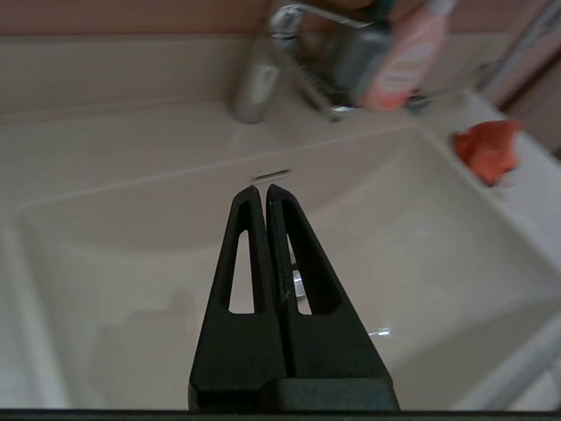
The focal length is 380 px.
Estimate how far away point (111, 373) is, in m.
0.344
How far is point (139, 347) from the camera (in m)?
0.390
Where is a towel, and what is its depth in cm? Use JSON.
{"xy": [486, 148], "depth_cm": 61.1}
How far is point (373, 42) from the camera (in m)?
0.436
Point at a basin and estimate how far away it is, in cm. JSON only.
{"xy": [135, 262], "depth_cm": 44.3}
